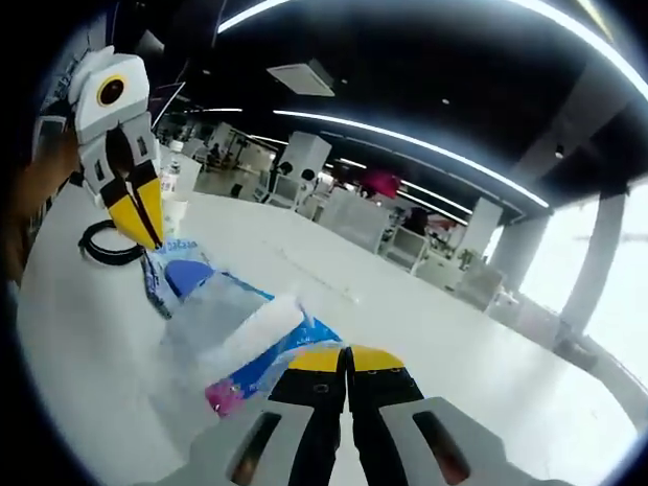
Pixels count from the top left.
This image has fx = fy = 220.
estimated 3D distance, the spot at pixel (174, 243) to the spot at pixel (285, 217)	72.3 cm
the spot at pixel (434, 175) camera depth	482.1 cm
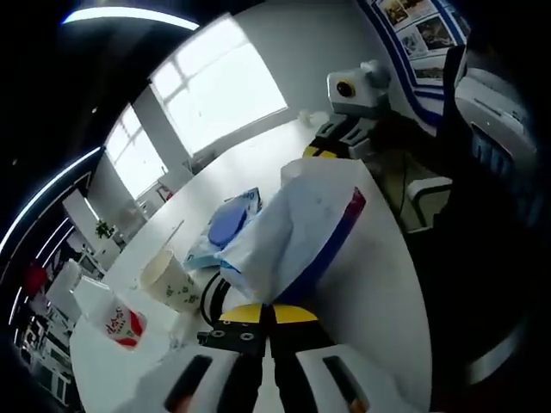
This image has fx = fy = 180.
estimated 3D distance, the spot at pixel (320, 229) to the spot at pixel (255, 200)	29.8 cm
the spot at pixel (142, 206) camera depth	295.5 cm
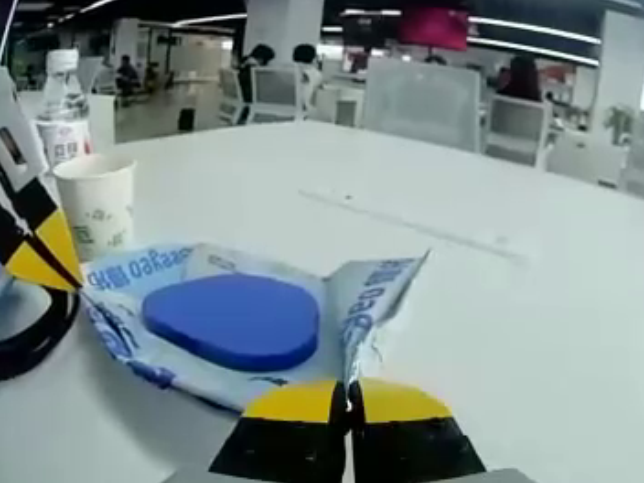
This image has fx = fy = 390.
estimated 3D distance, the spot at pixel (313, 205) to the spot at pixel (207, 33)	528.4 cm
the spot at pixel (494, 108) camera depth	230.1 cm
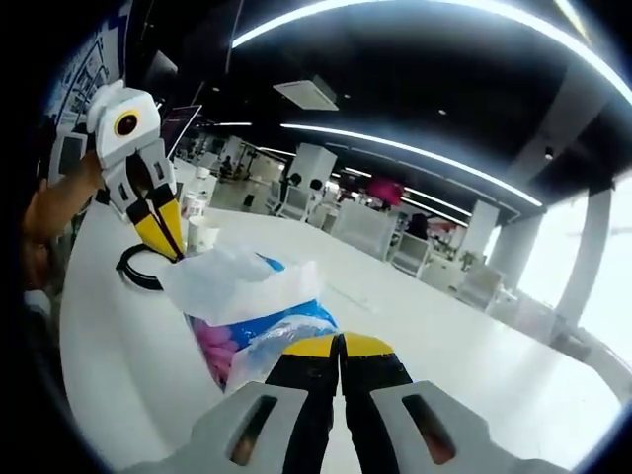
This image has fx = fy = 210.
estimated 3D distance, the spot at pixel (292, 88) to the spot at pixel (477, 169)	374.3 cm
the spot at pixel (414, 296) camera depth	70.9 cm
